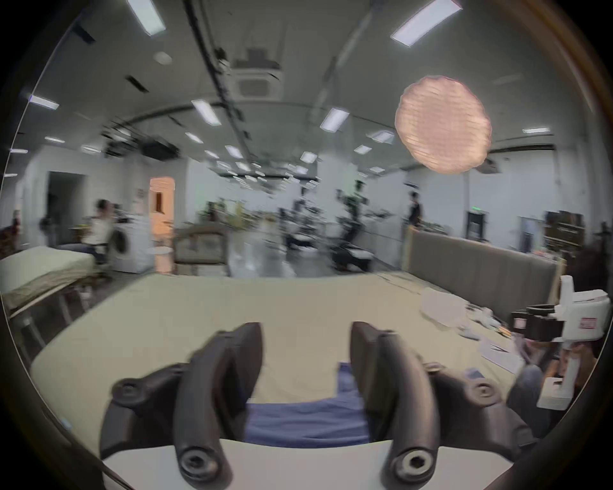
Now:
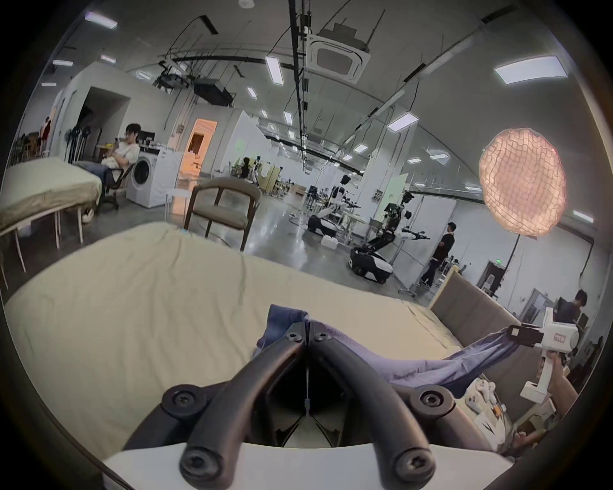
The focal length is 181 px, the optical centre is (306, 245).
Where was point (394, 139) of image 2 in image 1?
[334, 137]
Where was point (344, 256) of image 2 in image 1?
[325, 260]
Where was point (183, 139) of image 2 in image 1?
[146, 202]
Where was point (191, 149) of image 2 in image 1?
[156, 210]
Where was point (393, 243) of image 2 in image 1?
[363, 231]
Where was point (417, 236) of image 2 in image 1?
[382, 217]
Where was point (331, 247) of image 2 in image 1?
[312, 257]
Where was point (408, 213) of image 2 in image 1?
[364, 199]
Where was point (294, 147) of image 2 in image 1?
[250, 177]
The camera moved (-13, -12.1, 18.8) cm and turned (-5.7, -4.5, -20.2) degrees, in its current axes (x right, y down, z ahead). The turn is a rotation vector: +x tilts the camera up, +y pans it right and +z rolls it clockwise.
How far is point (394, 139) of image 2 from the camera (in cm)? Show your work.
In image 1: (334, 137)
Lens distortion: too large to triangulate
Estimated depth ≈ 519.1 cm
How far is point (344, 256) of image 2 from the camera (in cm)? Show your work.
In image 1: (325, 260)
Lens distortion: small
Corrected for the turn = (325, 260) rotated by (5.7, 4.5, 20.2) degrees = (336, 251)
Parallax in x = 336 − 344 = -8 px, too small to triangulate
Estimated depth ≈ 337.2 cm
